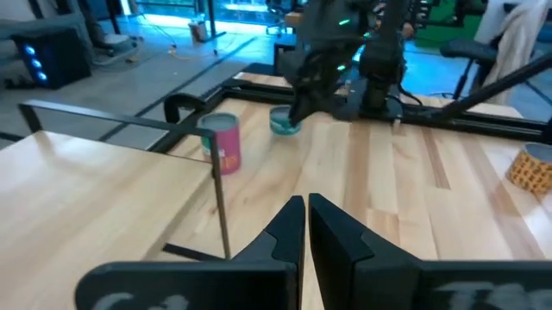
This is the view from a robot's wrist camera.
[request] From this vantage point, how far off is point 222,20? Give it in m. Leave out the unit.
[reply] 4.57
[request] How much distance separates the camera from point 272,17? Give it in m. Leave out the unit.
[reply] 4.41
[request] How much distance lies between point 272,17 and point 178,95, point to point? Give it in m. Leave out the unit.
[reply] 4.35
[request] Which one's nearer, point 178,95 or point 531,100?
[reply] point 178,95
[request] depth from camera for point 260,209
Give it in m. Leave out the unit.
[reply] 0.40
